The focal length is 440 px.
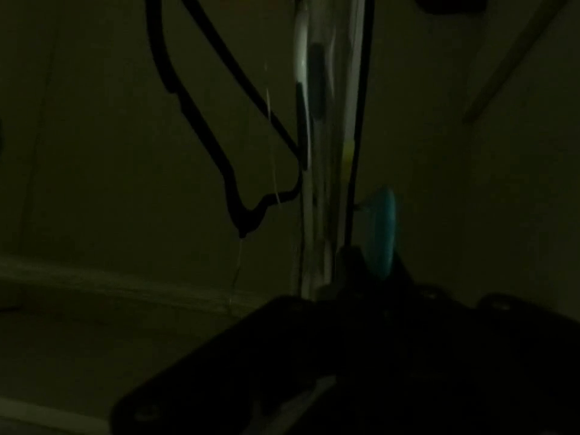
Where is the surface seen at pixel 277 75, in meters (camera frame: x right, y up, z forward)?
(-0.024, 0.271, 0.846)

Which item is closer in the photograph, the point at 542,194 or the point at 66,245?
the point at 542,194

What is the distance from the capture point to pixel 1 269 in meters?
0.475

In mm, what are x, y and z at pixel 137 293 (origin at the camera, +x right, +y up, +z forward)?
(-152, -76, 443)

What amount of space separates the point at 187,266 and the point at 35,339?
27.7 centimetres

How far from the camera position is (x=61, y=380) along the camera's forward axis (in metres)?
0.506

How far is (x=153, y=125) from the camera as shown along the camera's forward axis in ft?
2.866

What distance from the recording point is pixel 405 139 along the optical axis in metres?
0.801

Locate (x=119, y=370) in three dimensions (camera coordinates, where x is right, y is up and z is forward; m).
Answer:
(-0.220, -0.197, 0.570)

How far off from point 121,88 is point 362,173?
508 mm

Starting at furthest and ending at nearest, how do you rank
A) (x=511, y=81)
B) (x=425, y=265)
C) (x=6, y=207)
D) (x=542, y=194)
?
(x=6, y=207)
(x=425, y=265)
(x=511, y=81)
(x=542, y=194)

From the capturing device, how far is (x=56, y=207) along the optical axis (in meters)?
0.892

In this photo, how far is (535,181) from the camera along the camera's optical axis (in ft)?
1.473

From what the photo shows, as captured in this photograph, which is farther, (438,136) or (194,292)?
(438,136)

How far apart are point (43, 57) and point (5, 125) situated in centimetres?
17.0

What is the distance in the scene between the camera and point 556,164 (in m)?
0.402

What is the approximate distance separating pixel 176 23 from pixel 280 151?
1.093 feet

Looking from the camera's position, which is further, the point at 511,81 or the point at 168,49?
the point at 168,49

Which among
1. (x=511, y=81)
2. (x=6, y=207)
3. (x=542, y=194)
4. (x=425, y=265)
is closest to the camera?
(x=542, y=194)

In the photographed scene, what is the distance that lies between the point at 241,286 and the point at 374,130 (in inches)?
15.01

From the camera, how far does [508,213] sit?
0.522m

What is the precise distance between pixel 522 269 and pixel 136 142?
71.6cm

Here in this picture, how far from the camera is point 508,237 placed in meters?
0.511
